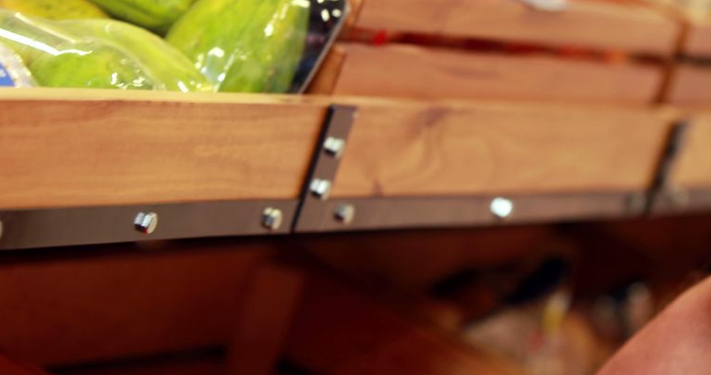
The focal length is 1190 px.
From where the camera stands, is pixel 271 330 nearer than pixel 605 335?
Yes

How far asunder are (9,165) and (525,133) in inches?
35.0

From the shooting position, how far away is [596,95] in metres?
1.93

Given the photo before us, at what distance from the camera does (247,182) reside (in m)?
1.29

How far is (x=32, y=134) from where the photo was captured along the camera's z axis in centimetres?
102

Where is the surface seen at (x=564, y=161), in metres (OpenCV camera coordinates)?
(0.32, -0.04, 1.82)

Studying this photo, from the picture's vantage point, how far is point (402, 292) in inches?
97.4

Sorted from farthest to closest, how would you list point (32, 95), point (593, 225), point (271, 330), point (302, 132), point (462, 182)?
point (593, 225)
point (271, 330)
point (462, 182)
point (302, 132)
point (32, 95)

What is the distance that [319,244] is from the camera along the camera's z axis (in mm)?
2364

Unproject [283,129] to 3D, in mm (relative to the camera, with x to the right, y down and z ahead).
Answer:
(-78, -63, 1301)

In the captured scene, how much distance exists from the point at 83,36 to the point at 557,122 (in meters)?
0.80

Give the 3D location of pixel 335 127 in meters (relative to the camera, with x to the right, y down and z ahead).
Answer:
(-0.02, -0.07, 1.38)

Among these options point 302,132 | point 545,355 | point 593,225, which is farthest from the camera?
point 593,225

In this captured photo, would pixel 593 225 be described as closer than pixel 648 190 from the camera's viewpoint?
No

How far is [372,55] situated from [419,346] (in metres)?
0.68

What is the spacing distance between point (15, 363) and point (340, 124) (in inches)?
17.4

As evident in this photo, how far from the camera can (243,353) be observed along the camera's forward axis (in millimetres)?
2035

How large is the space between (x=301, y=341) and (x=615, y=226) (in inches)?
47.0

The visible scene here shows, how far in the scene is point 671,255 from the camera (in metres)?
3.09

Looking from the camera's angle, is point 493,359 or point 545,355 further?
point 545,355

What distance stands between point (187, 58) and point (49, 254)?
0.60 meters

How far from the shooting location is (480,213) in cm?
170

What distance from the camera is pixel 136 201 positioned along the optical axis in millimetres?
1165
